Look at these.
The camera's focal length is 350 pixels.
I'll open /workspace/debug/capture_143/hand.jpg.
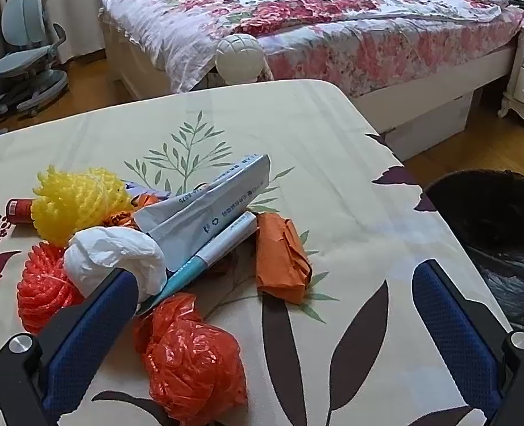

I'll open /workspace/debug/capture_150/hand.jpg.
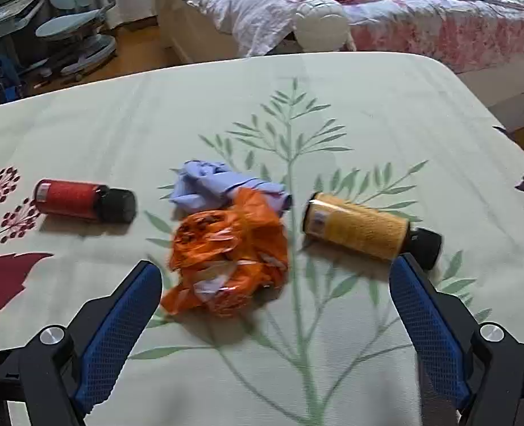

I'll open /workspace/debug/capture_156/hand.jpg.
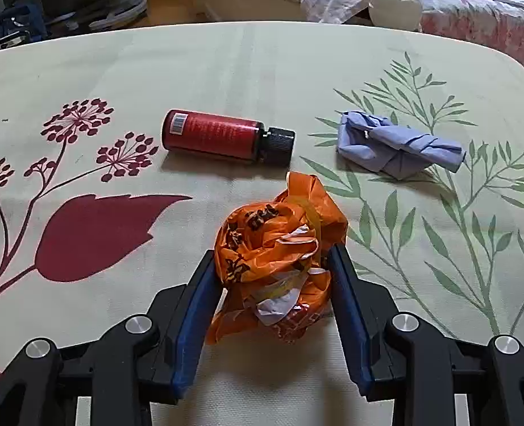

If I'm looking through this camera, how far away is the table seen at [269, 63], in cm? 26.4 centimetres
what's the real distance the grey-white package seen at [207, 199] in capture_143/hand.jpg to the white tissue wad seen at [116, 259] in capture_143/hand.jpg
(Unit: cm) 6.9 centimetres
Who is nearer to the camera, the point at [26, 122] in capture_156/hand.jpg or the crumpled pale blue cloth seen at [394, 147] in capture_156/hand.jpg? the crumpled pale blue cloth seen at [394, 147] in capture_156/hand.jpg
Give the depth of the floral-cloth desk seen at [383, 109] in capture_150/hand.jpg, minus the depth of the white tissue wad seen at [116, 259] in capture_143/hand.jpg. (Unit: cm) 10.4 centimetres
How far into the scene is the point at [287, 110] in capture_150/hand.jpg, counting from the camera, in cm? 27.1 centimetres
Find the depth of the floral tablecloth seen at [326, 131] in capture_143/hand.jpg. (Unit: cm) 35.4 centimetres
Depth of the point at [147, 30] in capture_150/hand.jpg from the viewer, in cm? 234.3 centimetres
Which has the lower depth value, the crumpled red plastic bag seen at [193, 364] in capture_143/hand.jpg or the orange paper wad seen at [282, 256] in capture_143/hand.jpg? the crumpled red plastic bag
